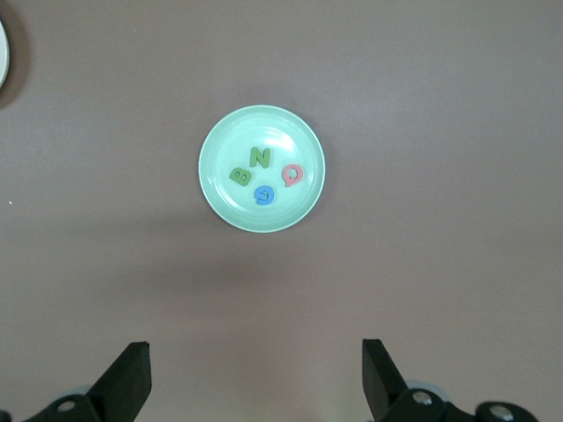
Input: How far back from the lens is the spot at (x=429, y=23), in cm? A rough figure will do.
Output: 55
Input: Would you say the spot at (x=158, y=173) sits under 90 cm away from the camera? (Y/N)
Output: Y
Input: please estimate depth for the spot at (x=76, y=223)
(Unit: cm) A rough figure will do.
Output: 61
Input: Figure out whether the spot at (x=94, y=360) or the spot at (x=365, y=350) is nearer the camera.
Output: spot at (x=365, y=350)
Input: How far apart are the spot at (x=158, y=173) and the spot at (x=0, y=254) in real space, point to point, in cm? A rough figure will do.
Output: 32
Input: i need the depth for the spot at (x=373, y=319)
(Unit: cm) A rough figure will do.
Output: 63
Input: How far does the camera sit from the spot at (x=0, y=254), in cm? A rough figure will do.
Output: 62
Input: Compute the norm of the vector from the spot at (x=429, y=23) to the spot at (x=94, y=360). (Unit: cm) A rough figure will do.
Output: 80
